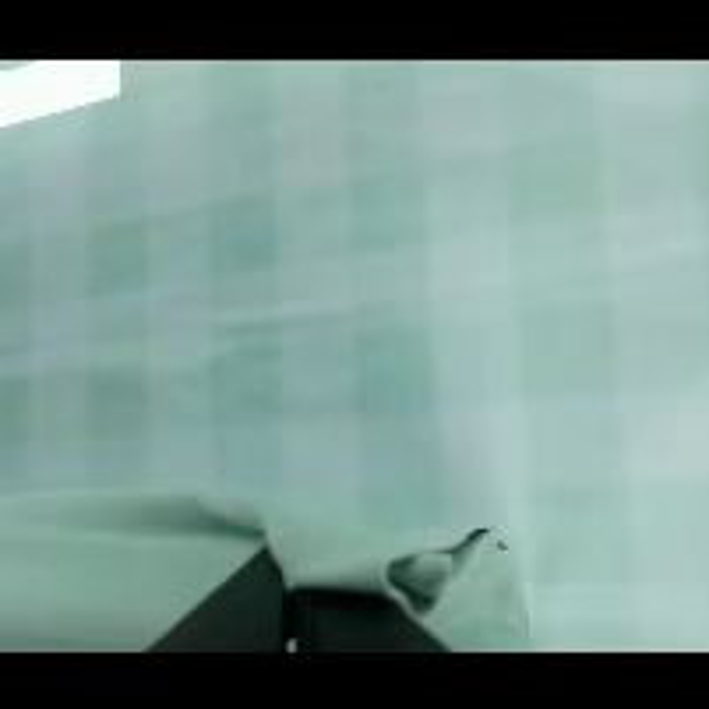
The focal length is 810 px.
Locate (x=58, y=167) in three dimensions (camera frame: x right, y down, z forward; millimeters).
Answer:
(-177, -112, 478)

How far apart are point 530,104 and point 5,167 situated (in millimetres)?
310

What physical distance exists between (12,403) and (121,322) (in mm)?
86

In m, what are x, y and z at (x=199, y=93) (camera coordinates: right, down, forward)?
(-0.088, -0.148, 0.462)

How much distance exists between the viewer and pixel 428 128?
0.422m

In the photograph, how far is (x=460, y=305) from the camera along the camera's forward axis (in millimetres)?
400

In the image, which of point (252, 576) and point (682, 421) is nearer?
point (252, 576)

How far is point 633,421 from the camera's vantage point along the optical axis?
368 mm

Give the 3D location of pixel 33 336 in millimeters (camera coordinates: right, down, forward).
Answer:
(-189, -11, 465)

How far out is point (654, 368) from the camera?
0.373m

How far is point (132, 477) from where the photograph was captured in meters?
0.431

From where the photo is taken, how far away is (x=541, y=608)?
0.356m

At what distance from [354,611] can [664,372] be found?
26.7 cm

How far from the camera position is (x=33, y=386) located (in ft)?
1.510

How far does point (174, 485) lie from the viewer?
0.421m

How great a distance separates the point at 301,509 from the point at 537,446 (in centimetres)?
11.8

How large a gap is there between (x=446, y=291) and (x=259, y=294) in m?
0.099

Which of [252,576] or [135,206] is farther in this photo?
[135,206]

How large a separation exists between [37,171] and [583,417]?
34.4 centimetres

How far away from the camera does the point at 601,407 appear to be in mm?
372
